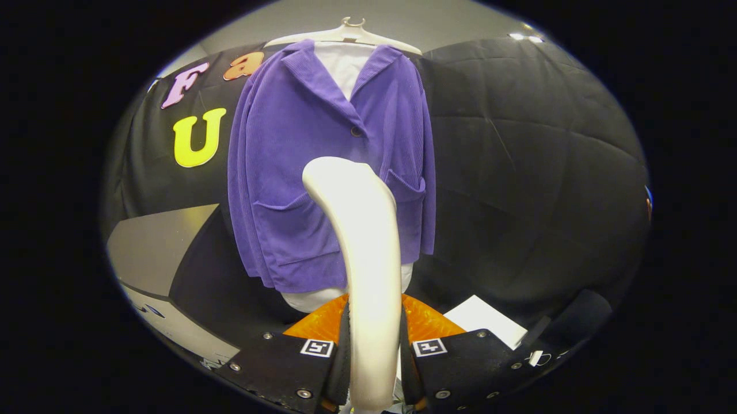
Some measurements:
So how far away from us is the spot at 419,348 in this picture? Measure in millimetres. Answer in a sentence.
Seen from the camera, the spot at 419,348 lies at a depth of 60 millimetres.
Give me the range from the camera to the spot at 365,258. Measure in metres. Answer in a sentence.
In camera coordinates, the spot at 365,258 has a depth of 0.114 metres.
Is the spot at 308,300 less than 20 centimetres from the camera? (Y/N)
N
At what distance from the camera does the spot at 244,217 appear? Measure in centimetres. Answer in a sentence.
The camera is separated from the spot at 244,217 by 29.0 centimetres.
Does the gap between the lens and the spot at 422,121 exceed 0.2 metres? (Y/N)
Y
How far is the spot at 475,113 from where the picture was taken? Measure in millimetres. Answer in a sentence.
The estimated depth of the spot at 475,113 from the camera is 561 millimetres.
